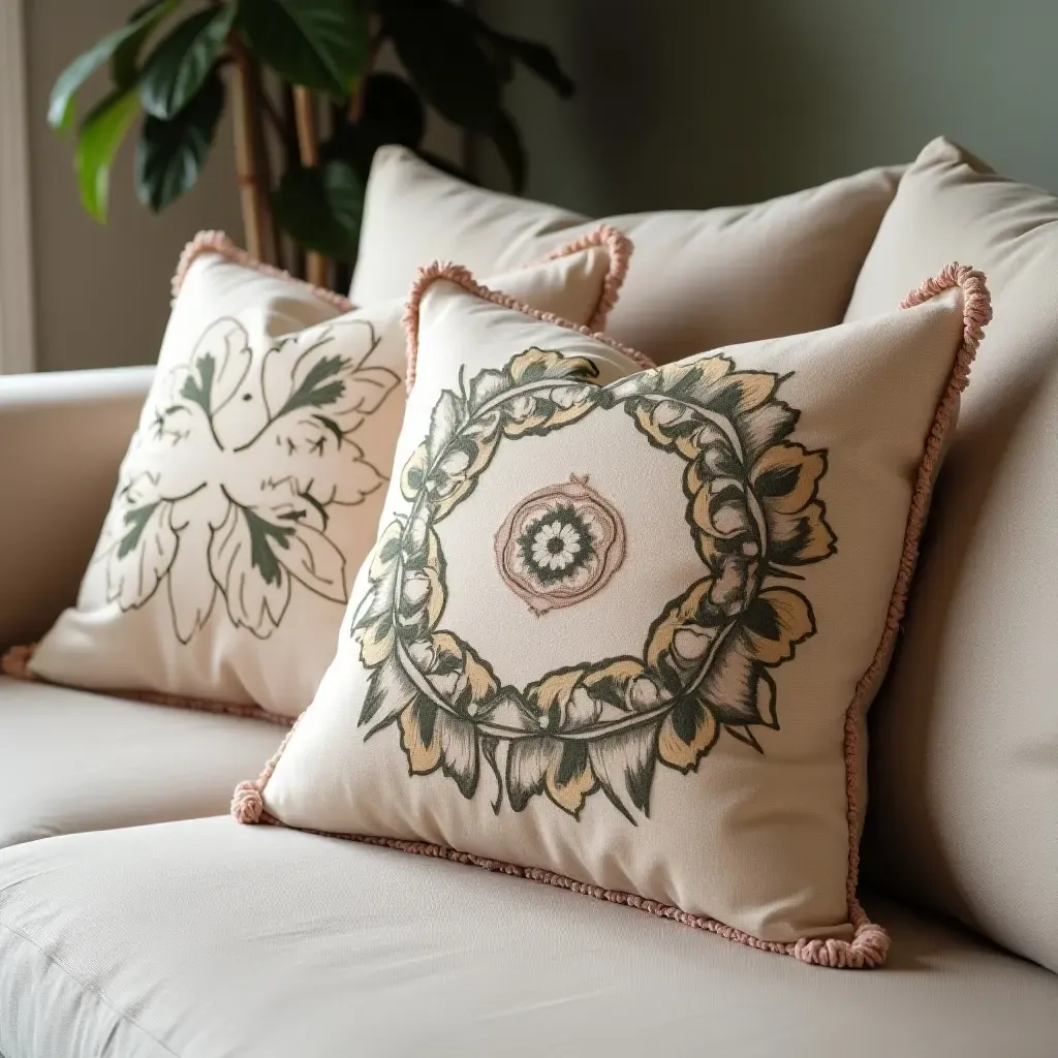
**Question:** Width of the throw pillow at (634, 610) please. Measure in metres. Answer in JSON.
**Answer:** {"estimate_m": 0.452}

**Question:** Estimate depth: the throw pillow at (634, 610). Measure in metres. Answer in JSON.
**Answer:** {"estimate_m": 1.389}

